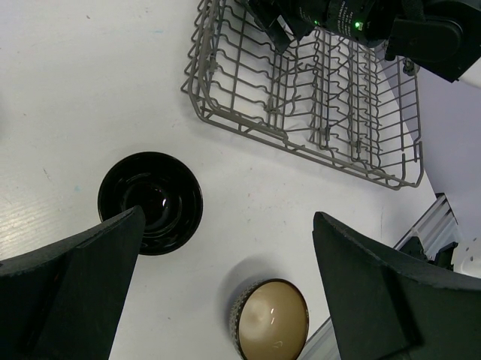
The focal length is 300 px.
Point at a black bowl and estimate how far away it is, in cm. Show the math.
Pixel: (151, 180)
Opposite edges: (113, 167), (192, 234)
Size in the image = √((192 − 113)² + (234 − 167)²) = 104 px
Physical size ≈ 11.2 cm
Depth = focal length × physical size ÷ size in the image = 300 × 11.2 ÷ 104 = 32.3 cm
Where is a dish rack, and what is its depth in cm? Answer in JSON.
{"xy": [326, 101], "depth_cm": 57.0}
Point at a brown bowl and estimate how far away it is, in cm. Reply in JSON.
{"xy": [269, 315], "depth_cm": 41.7}
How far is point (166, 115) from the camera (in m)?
0.403
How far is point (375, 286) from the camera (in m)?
0.081
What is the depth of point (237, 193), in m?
0.440
